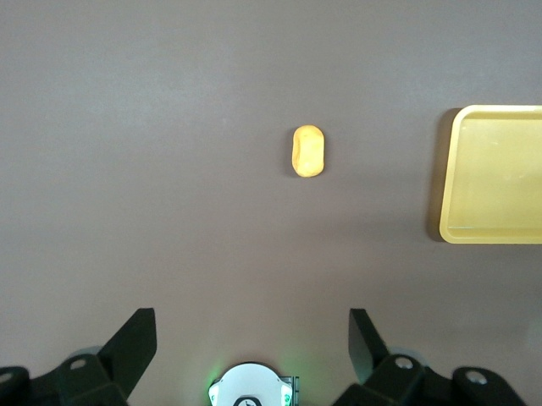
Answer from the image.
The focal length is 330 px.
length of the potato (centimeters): 9.2
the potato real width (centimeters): 5.9
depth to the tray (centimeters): 65.0
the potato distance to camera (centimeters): 56.8
